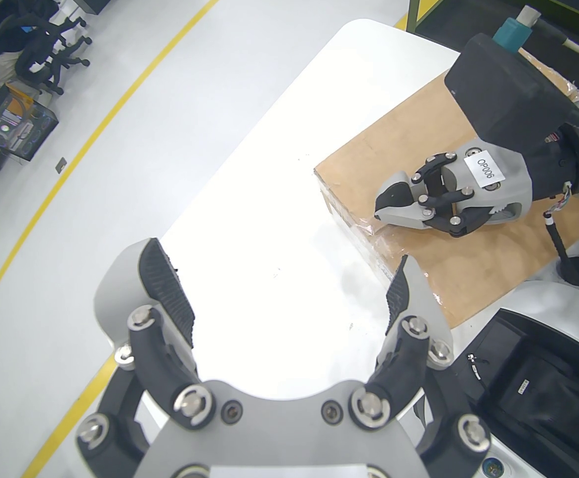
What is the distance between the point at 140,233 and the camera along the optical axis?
1.393 meters

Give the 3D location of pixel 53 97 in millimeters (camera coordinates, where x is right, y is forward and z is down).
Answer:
(-2291, 2084, -1380)

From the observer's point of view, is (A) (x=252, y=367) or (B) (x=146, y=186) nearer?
(A) (x=252, y=367)

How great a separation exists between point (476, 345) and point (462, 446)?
2.650 ft

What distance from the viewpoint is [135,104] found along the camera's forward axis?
168.3cm

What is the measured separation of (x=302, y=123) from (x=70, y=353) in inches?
73.98

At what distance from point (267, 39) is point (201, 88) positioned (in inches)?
20.64

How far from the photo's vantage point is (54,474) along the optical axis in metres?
1.187

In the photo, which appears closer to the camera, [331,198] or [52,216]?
[331,198]

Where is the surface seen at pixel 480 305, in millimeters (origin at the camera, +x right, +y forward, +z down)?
(191, 229, 66)

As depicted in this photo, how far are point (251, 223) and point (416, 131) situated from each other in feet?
1.102

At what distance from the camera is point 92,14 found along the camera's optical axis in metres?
2.321

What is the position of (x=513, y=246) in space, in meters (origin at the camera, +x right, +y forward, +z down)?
(0.227, 0.231, 0.007)

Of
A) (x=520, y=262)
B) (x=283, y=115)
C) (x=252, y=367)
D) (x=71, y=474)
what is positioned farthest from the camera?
(x=71, y=474)

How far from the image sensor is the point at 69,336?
137.0 cm

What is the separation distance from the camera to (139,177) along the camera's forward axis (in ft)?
4.921

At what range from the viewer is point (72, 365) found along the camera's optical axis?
1.314 m

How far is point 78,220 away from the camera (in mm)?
1574

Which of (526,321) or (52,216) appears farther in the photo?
(52,216)

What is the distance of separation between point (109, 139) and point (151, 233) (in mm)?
919

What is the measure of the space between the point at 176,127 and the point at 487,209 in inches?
68.53

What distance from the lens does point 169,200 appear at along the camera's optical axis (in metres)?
1.388

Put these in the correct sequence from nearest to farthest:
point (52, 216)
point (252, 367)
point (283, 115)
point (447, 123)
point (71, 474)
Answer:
point (447, 123)
point (252, 367)
point (283, 115)
point (71, 474)
point (52, 216)
